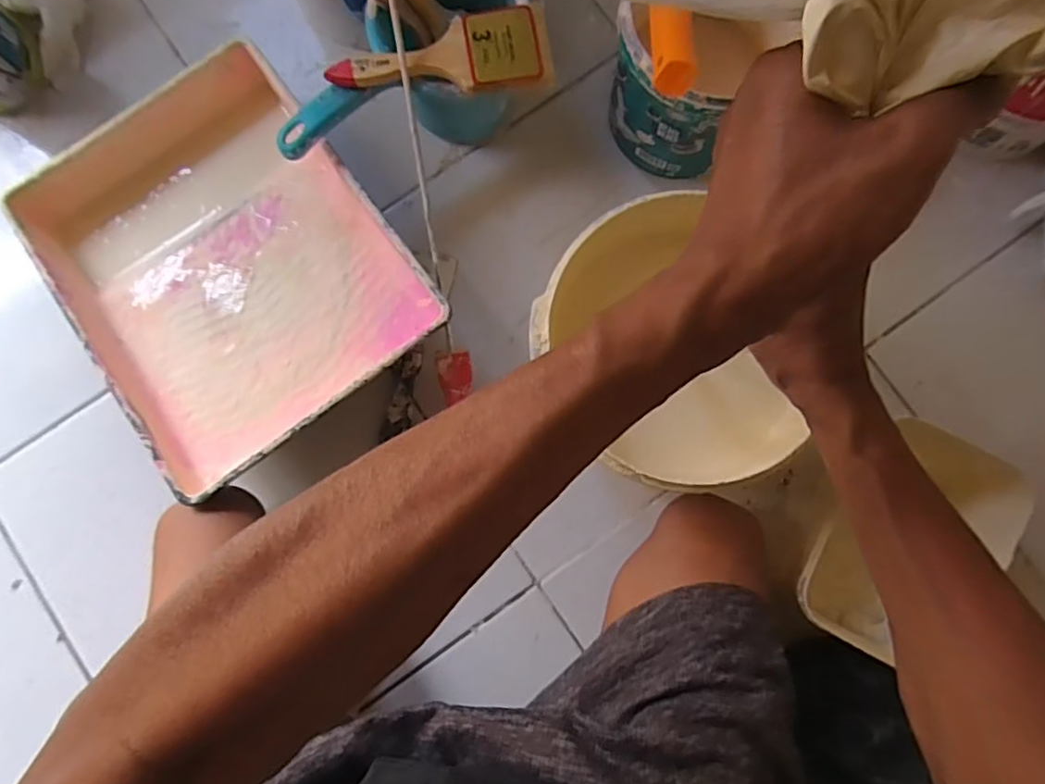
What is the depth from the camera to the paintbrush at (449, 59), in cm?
52.3
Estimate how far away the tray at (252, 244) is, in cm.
58.0
